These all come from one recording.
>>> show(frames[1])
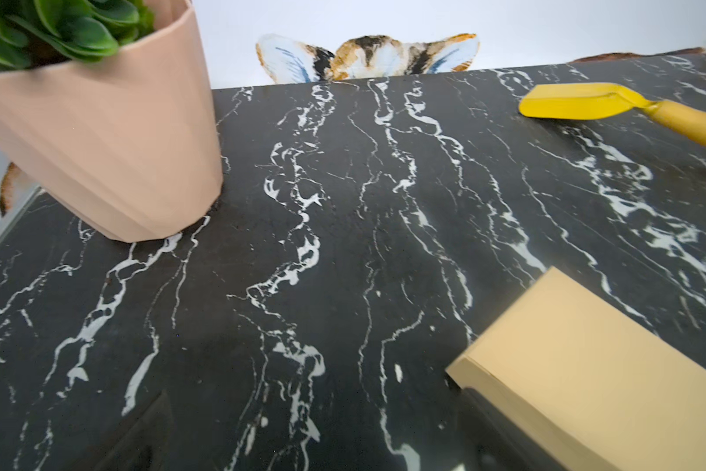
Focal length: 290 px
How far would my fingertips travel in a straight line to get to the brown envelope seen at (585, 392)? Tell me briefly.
0.145 meters from the fingertips.
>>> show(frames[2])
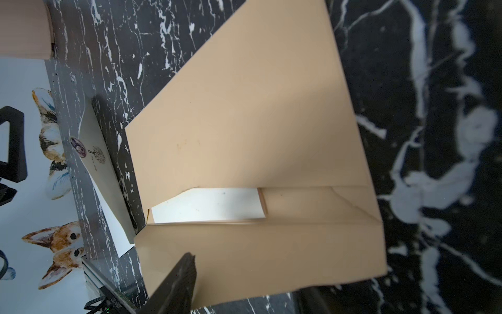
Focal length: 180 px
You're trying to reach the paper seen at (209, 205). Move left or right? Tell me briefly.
Should be left.
